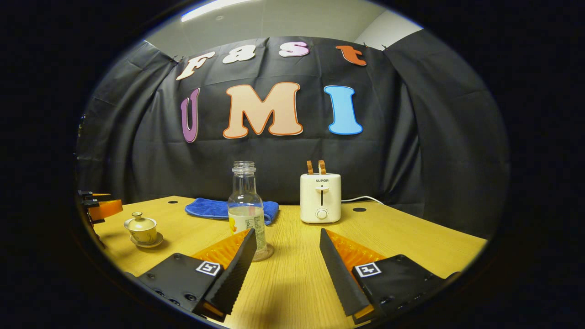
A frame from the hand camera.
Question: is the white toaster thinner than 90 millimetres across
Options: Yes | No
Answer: No

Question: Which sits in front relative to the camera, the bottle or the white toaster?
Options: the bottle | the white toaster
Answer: the bottle

